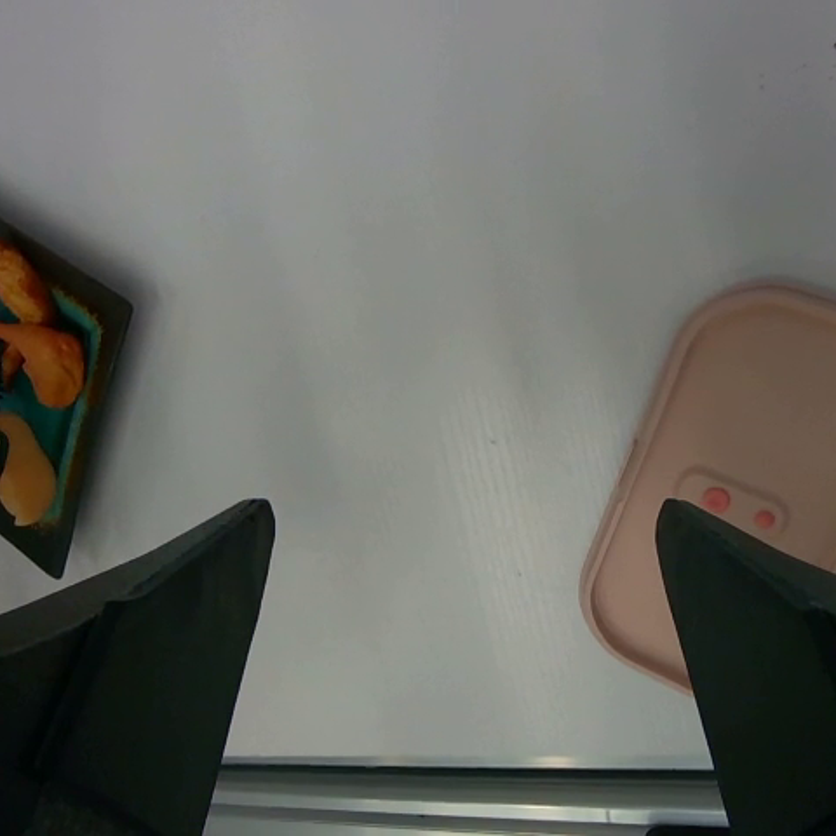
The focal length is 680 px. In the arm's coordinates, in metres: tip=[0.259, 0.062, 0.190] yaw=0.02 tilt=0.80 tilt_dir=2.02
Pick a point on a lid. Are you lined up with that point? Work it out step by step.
Lid: at (760, 479)
Where the gripper would land, going straight down: (623, 410)
Error right in the picture ≈ 0.059 m
Error up in the picture ≈ -0.027 m
Picture right, in the arm's axes = (cos(yaw), sin(yaw)) = (cos(0.02), sin(0.02)) = (1.000, 0.020)
Picture up, in the arm's axes = (-sin(yaw), cos(yaw)) = (-0.020, 1.000)
Move = error right × picture right + error up × picture up = 0.059 × (1.000, 0.020) + (-0.027) × (-0.020, 1.000) = (0.060, -0.026) m
New position = tip + move = (0.259, 0.062) + (0.060, -0.026) = (0.319, 0.036) m
Length of the move = √(0.060² + (-0.026)²) = 0.065 m
Lined up (within 0.02 m)? 0.065 ≥ 0.02, so no
